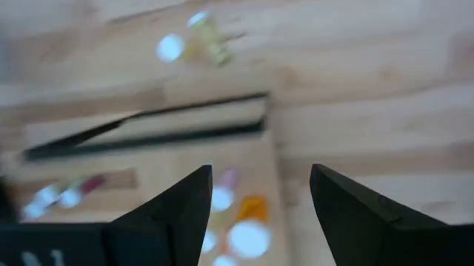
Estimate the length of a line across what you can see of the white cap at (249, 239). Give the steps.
True span: about 4.7 cm
Edges: (228, 239), (270, 239)
Apparent span = 270 - 228 = 42 px
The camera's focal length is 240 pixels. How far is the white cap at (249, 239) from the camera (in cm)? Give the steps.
Distance from the camera = focal length * true span / apparent span = 240 * 4.7 / 42 = 26.9 cm
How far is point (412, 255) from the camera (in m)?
0.050
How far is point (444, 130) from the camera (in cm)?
30.7
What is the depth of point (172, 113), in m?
0.310
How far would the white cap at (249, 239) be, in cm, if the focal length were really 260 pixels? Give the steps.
Distance from the camera = focal length * true span / apparent span = 260 * 4.7 / 42 = 29.1 cm
